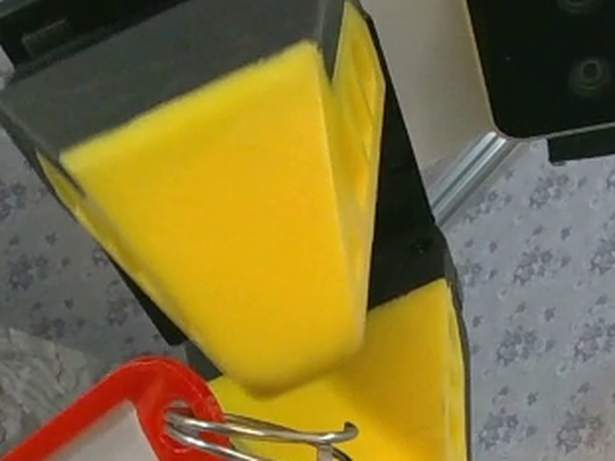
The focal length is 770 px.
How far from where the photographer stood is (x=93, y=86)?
0.358ft

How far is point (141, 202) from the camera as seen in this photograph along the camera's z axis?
0.09m

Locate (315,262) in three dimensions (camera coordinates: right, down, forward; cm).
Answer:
(0.1, 0.4, 9.0)

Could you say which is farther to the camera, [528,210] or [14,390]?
[528,210]

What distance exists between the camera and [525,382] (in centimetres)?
75.5

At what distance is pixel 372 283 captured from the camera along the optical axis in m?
0.17

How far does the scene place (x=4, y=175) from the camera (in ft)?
2.40

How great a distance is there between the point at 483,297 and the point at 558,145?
0.69 metres

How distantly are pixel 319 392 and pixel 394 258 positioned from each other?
39 millimetres

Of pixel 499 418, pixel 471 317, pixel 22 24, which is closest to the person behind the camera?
pixel 22 24

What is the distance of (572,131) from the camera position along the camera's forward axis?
16.7 cm

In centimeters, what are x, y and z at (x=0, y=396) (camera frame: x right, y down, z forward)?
(-27.1, 14.7, 67.0)

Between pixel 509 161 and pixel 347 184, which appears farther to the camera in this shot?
pixel 509 161

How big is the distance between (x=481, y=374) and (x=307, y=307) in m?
0.74

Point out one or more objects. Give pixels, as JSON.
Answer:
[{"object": "silver keyring", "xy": [265, 432]}]

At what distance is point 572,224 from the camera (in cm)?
79.5

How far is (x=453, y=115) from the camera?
17.1 cm

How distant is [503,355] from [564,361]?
0.07 m
